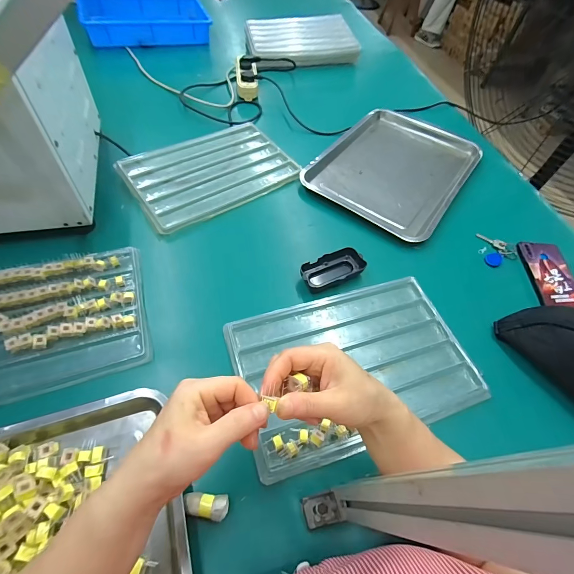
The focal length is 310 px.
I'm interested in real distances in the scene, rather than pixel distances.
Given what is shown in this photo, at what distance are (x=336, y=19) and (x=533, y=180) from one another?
30.79 inches

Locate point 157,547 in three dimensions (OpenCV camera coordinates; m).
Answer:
(-0.130, 0.262, 0.311)

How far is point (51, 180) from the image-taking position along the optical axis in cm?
43.6

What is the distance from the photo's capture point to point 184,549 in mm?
296

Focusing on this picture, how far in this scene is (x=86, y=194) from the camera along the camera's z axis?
514 mm

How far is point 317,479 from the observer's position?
361mm

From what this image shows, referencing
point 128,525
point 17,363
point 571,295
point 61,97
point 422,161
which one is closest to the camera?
point 128,525

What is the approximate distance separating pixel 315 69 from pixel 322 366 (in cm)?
98.8

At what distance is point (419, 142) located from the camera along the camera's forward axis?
75.3cm

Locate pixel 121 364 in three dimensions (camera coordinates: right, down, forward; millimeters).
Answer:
(-221, 103, 412)

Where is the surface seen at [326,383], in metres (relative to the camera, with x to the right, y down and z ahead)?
(0.034, 0.081, 0.262)

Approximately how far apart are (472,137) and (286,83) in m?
0.522

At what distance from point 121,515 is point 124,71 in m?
1.039

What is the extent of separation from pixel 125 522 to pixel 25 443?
0.240m

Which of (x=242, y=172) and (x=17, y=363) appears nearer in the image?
(x=17, y=363)

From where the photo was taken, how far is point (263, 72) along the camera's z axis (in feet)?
2.815

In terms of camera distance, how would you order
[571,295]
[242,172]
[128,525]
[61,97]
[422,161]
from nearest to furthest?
[128,525] < [61,97] < [571,295] < [242,172] < [422,161]

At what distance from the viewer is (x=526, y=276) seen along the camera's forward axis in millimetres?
544

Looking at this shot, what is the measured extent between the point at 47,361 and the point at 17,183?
246 mm

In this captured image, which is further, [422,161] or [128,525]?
[422,161]

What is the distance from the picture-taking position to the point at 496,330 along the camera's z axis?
0.474 m

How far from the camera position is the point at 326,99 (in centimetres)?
93.5

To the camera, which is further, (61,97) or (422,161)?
(422,161)
